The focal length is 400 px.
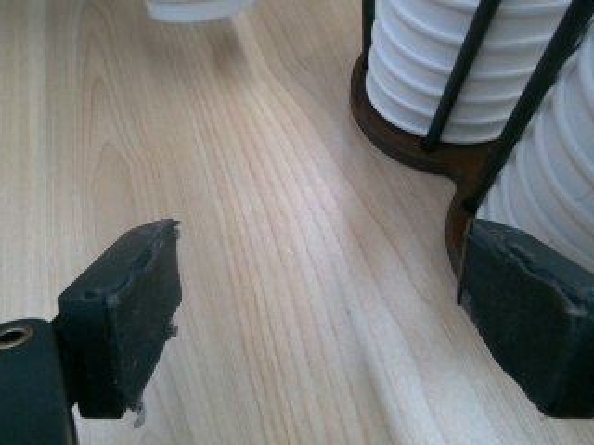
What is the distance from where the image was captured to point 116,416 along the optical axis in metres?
0.07

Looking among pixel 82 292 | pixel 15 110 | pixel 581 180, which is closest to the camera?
pixel 82 292

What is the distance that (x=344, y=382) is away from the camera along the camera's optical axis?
0.17m

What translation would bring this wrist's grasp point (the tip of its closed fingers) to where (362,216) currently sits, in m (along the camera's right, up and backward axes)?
(0.027, 0.010, -0.088)

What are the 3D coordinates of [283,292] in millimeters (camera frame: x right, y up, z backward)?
(-6, -32, -185)

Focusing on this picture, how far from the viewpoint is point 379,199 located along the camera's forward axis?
0.672 ft

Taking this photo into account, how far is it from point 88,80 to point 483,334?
0.896 ft

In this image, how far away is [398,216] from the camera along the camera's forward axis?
0.655 ft

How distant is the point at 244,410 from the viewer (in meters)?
0.16

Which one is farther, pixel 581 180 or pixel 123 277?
pixel 581 180

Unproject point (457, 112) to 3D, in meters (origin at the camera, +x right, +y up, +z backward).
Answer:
(0.072, 0.049, -0.181)

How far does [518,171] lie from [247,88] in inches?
6.49

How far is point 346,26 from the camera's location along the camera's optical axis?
0.27 meters

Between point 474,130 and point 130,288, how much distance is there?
0.17 metres

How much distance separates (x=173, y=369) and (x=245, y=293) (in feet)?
0.15

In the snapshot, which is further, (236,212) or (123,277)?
(236,212)

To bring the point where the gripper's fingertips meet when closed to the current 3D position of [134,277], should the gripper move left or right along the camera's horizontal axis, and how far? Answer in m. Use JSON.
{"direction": "left", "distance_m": 0.035}

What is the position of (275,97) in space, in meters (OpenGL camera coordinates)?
(-0.013, 0.075, -0.242)

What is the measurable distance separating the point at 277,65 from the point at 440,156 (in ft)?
0.39

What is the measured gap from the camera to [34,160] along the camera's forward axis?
231 mm

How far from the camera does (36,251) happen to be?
0.665 feet

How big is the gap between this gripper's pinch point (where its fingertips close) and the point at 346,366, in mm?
78

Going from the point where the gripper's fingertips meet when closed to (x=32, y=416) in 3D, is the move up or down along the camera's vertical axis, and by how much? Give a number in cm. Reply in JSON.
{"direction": "down", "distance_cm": 1.8}

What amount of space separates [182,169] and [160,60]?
9.4 centimetres

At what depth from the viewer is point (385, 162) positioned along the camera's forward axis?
0.21 m

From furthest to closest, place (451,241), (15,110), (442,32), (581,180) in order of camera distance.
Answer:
1. (15,110)
2. (451,241)
3. (442,32)
4. (581,180)
